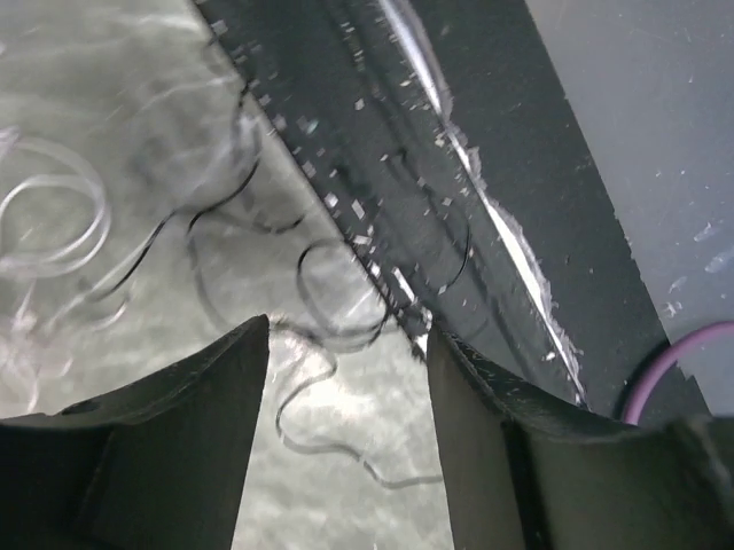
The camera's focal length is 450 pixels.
How far away from the viewer does the spot at (x=696, y=210) sit in centimetres? Answer in JSON.
Answer: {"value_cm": 23.1}
Please tell me the depth of the spot at (x=106, y=427) as seen from the camera. Answer in centimetres. Answer in JSON.
Answer: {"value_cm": 6.0}
How much further from the lens than the spot at (x=52, y=181) is the spot at (x=588, y=175) in centimetres? Answer in JSON.
Answer: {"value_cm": 3.6}
